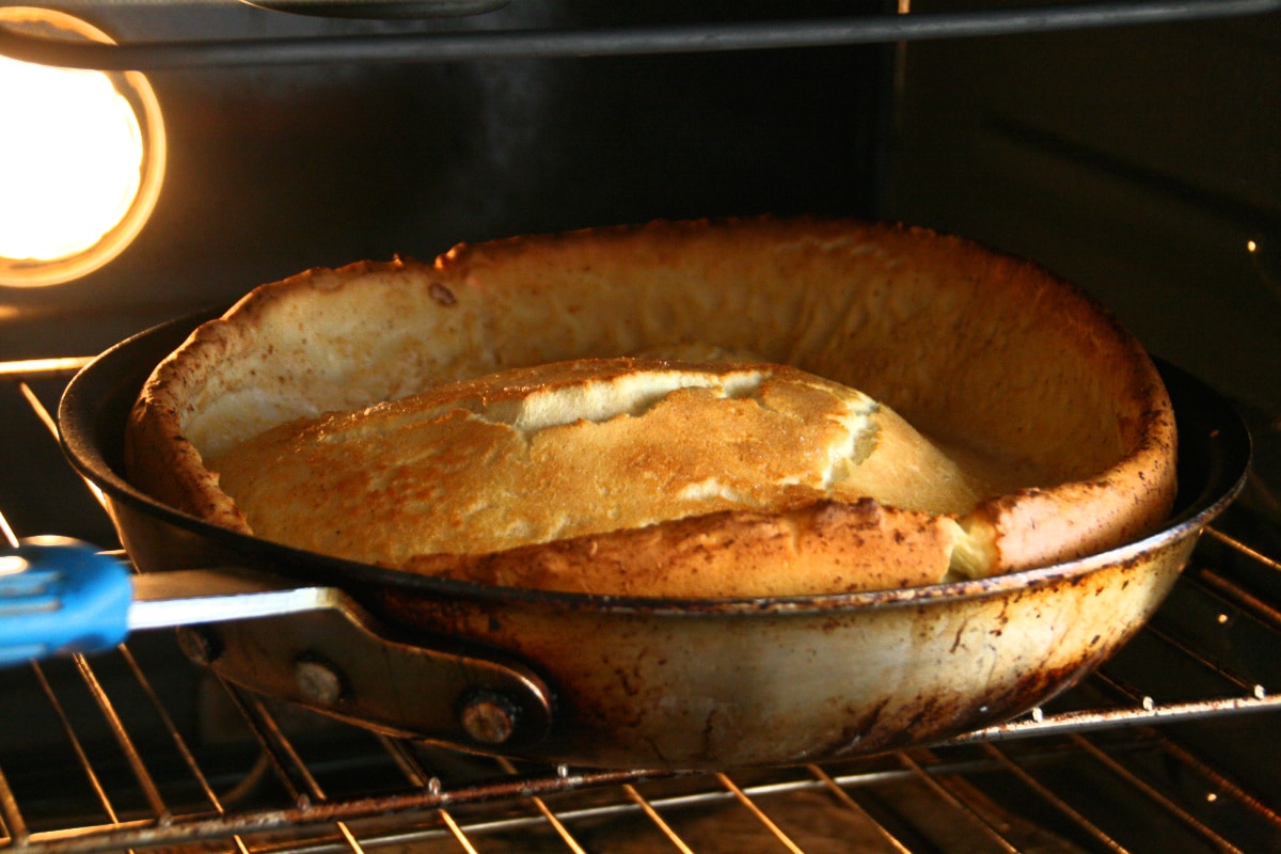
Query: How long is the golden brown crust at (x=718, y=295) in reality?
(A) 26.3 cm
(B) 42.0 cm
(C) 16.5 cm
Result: (A) 26.3 cm
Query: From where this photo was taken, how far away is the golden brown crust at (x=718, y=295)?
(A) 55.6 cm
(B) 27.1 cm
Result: (A) 55.6 cm
